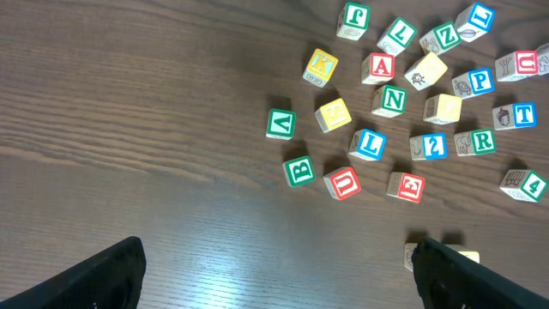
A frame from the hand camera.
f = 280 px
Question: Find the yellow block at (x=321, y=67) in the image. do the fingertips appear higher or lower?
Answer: The fingertips are lower in the image.

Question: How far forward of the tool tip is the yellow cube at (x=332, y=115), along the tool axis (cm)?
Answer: Approximately 24.3 cm.

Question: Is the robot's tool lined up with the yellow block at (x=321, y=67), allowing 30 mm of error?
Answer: No

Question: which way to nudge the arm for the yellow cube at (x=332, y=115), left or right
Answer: My answer: right.

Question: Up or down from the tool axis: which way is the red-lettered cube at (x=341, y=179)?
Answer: It's down in the gripper's frame.

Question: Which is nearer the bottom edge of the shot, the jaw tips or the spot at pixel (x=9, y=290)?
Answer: The spot at pixel (x=9, y=290) is nearer the bottom of the shot than the jaw tips.

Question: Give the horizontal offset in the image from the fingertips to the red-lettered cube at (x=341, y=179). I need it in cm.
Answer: 7.6 cm to the right, more or less.

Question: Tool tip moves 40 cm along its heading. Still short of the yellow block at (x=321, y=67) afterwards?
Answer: No

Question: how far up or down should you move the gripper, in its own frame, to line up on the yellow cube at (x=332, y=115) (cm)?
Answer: It's 3.0 cm down.

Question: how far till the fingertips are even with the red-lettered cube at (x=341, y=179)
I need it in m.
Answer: The red-lettered cube at (x=341, y=179) is 0.208 m ahead.

